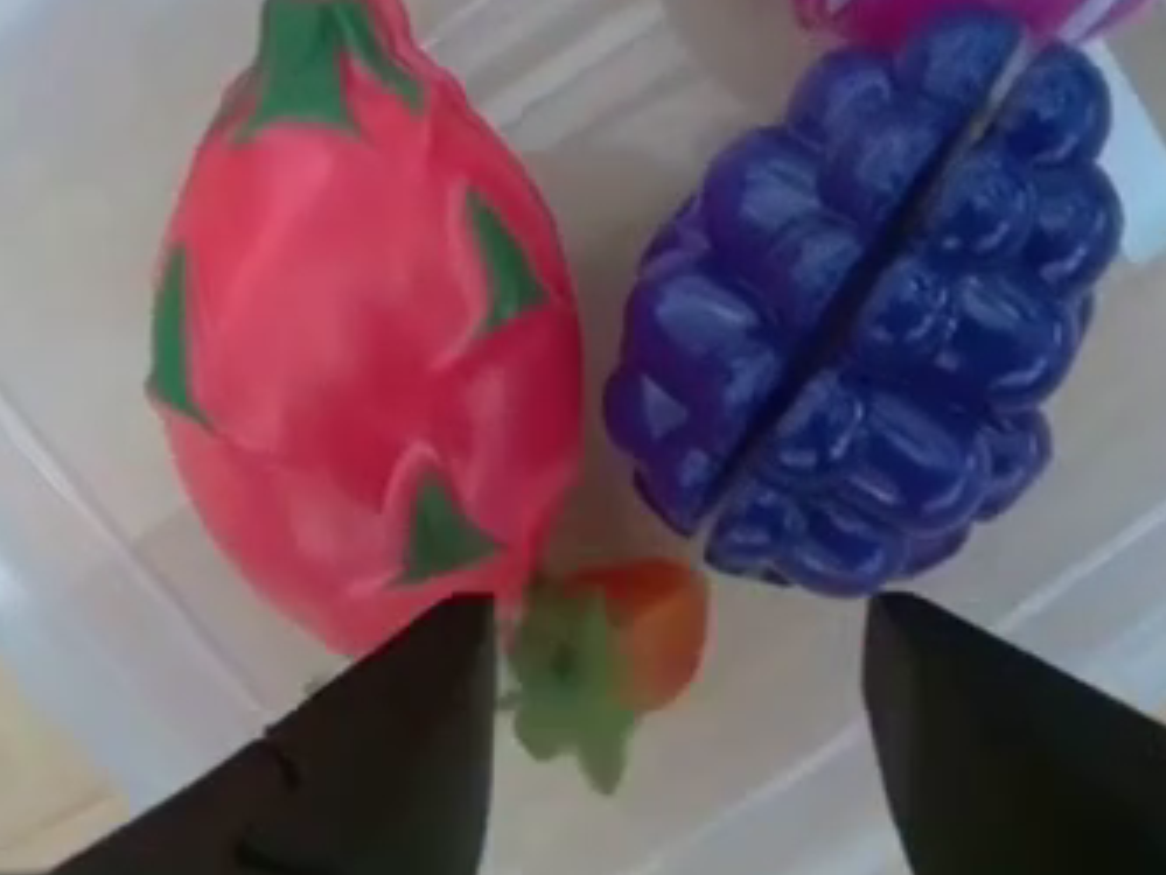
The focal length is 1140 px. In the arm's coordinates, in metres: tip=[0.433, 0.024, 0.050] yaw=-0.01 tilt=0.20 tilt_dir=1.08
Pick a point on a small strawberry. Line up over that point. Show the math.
Small strawberry: pixel (614, 649)
Spot straight below the gripper: (629, 534)
Error right in the picture ≈ -0.004 m
Error up in the picture ≈ -0.012 m
Picture right, in the arm's axes = (cos(yaw), sin(yaw)) = (cos(-0.01), sin(-0.01)) = (1.000, -0.010)
Picture up, in the arm's axes = (-sin(yaw), cos(yaw)) = (0.010, 1.000)
Move = error right * picture right + error up * picture up = -0.004 * (1.000, -0.010) + (-0.012) * (0.010, 1.000) = (-0.004, -0.012) m
Target = tip + move = (0.433, 0.024) + (-0.004, -0.012) = (0.429, 0.012) m
Distance to move = sqrt((-0.004)^2 + (-0.012)^2) = 0.013 m
Lined up already (within 0.02 m)? 0.013 < 0.02, so yes
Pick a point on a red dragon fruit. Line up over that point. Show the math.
Red dragon fruit: pixel (362, 341)
Spot straight below the gripper: (629, 534)
Error right in the picture ≈ -0.031 m
Error up in the picture ≈ 0.030 m
Picture right, in the arm's axes = (cos(yaw), sin(yaw)) = (cos(-0.01), sin(-0.01)) = (1.000, -0.010)
Picture up, in the arm's axes = (-sin(yaw), cos(yaw)) = (0.010, 1.000)
Move = error right * picture right + error up * picture up = -0.031 * (1.000, -0.010) + 0.030 * (0.010, 1.000) = (-0.031, 0.030) m
Target = tip + move = (0.433, 0.024) + (-0.031, 0.030) = (0.402, 0.054) m
Distance to move = sqrt((-0.031)^2 + 0.030^2) = 0.043 m
Lined up already (within 0.02 m)? 0.043 >= 0.02, so no
